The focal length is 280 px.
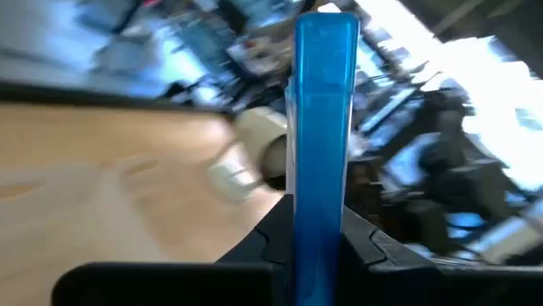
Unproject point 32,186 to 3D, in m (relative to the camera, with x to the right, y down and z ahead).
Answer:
(-0.238, 0.033, 0.280)

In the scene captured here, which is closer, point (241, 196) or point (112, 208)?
point (112, 208)

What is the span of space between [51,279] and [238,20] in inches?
93.42

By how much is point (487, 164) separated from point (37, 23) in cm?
272.8

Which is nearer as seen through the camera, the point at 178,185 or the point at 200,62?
the point at 178,185

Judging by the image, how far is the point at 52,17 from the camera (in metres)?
2.199

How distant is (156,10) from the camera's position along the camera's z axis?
10.292ft

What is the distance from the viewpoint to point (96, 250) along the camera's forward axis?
0.927 ft

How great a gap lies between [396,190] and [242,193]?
0.286m

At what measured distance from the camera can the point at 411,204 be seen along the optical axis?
14.36 inches

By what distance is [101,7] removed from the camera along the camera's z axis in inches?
117.90

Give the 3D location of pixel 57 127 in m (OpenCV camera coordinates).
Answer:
(-0.269, -0.032, 0.353)

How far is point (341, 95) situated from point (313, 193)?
0.077 ft

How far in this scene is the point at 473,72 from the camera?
2.807m

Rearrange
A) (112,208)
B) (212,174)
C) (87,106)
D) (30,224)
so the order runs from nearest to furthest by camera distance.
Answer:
(30,224) < (112,208) < (87,106) < (212,174)

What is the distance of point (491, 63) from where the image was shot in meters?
2.731

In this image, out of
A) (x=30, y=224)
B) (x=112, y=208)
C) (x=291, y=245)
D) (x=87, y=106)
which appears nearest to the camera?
(x=291, y=245)

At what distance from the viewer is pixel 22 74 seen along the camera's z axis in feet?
5.194

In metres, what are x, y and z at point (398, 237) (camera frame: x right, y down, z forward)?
(0.166, 0.109, 0.365)

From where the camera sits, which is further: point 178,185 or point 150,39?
point 150,39

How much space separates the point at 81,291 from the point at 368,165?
0.358 m

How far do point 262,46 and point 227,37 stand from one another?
30.7 cm

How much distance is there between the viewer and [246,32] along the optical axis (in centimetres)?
229.4
